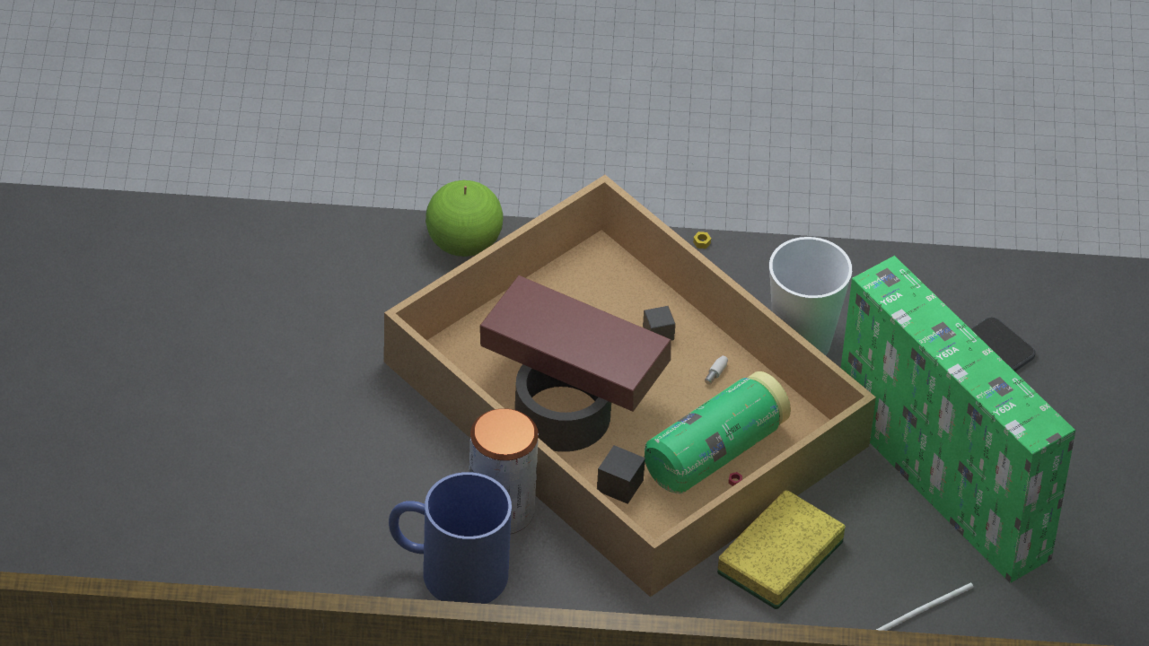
<question>How far away from the viewer does the block at pixel [660, 321] sit?</question>
<answer>Estimated at 4.65m.</answer>
<question>Give the depth of the surface at [90, 270] relative to the camera.</question>
<answer>Roughly 4.70m.</answer>
<question>Please tell me the depth of the jar at pixel [716, 432] as seen from the camera.</question>
<answer>The depth is 4.51m.</answer>
